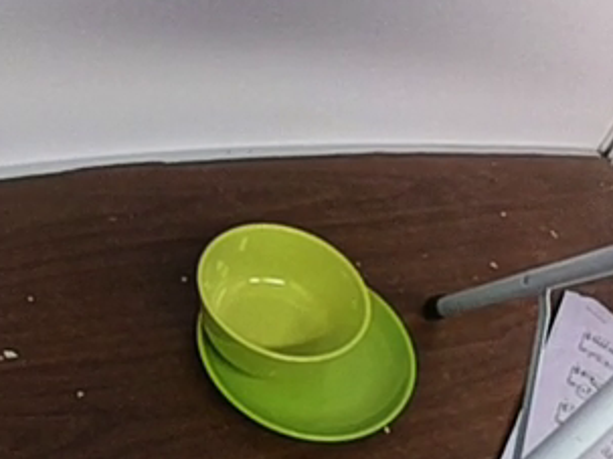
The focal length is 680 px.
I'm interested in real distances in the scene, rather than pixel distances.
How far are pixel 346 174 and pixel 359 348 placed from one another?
0.216 meters

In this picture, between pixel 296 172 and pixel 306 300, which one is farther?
pixel 296 172

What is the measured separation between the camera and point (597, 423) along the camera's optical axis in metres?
0.213

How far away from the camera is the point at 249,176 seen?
1.957 ft

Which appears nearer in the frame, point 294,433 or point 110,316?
point 294,433

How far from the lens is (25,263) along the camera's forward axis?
0.459 meters

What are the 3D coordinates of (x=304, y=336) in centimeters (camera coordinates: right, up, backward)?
(-0.1, -7.2, -45.5)

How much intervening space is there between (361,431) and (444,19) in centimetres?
41.2

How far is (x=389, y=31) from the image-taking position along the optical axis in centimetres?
62.2

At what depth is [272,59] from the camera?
23.39 inches

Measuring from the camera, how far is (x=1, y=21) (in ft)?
1.514

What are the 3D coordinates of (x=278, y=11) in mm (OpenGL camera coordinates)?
(-25, 185, -559)

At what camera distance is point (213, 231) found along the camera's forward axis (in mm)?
531

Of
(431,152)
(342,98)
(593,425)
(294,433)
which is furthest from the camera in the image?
(431,152)

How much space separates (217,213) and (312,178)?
10.9cm

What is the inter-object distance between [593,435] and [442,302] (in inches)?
11.21

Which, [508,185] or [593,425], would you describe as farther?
[508,185]

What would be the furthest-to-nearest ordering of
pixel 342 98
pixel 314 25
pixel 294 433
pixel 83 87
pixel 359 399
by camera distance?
pixel 342 98 > pixel 314 25 > pixel 83 87 > pixel 359 399 > pixel 294 433

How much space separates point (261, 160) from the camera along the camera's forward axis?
0.617 metres

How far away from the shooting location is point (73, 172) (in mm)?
541

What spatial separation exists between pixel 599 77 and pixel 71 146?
614 millimetres

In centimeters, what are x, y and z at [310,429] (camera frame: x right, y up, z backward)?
(0.2, -12.2, -40.5)

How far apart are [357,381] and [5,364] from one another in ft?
0.760
